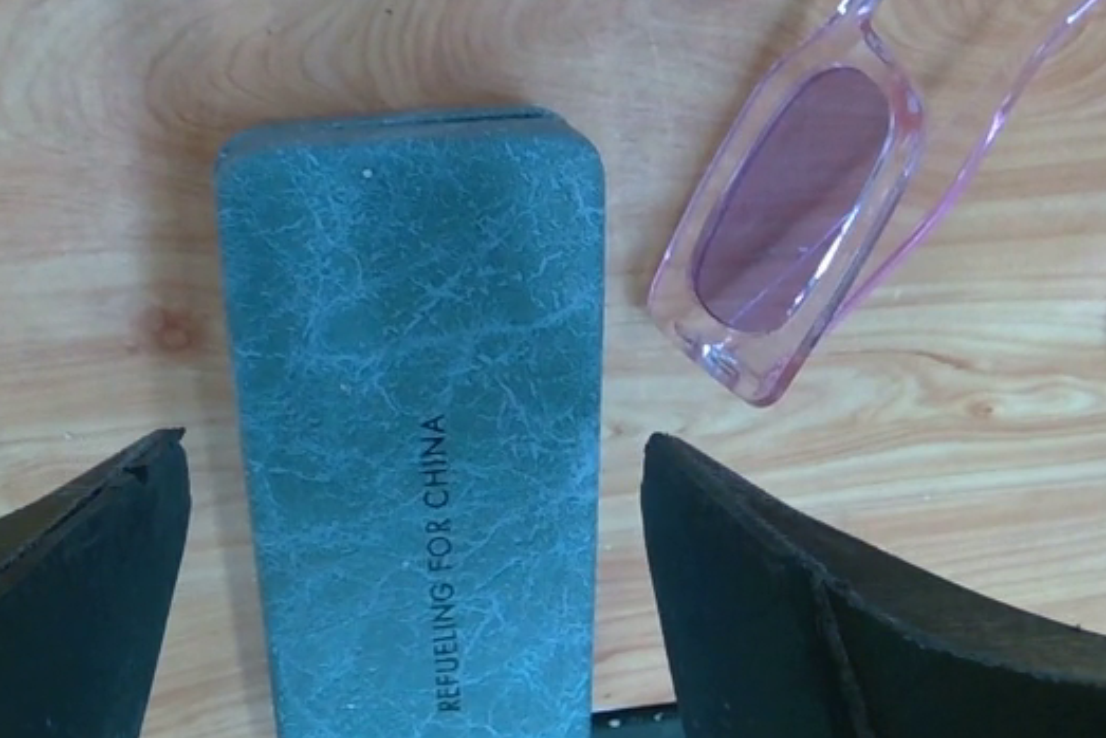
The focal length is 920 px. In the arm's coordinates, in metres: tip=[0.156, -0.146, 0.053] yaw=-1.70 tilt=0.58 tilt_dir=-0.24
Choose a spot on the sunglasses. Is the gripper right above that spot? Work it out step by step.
Sunglasses: pixel (804, 206)
Spot straight below the gripper: (406, 415)
Error right in the picture ≈ 0.086 m
Error up in the picture ≈ 0.032 m
Picture right, in the arm's axes = (cos(yaw), sin(yaw)) = (cos(-1.70), sin(-1.70)) = (-0.129, -0.992)
Picture up, in the arm's axes = (-sin(yaw), cos(yaw)) = (0.992, -0.129)
Move = error right * picture right + error up * picture up = 0.086 * (-0.129, -0.992) + 0.032 * (0.992, -0.129) = (0.021, -0.089) m
Goal = tip + move = (0.156, -0.146) + (0.021, -0.089) = (0.177, -0.235) m
Distance to move = sqrt(0.021^2 + (-0.089)^2) = 0.091 m
Lined up (within 0.02 m)? 0.091 >= 0.02, so no
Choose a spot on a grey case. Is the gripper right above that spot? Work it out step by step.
Grey case: pixel (417, 462)
Spot straight below the gripper: (406, 415)
Error right in the picture ≈ 0.001 m
Error up in the picture ≈ -0.009 m
Picture right, in the arm's axes = (cos(yaw), sin(yaw)) = (cos(-1.70), sin(-1.70)) = (-0.129, -0.992)
Picture up, in the arm's axes = (-sin(yaw), cos(yaw)) = (0.992, -0.129)
Move = error right * picture right + error up * picture up = 0.001 * (-0.129, -0.992) + (-0.009) * (0.992, -0.129) = (-0.009, 0.000) m
Goal = tip + move = (0.156, -0.146) + (-0.009, 0.000) = (0.147, -0.146) m
Distance to move = sqrt((-0.009)^2 + 0.000^2) = 0.009 m
Lined up (within 0.02 m)? 0.009 < 0.02, so yes
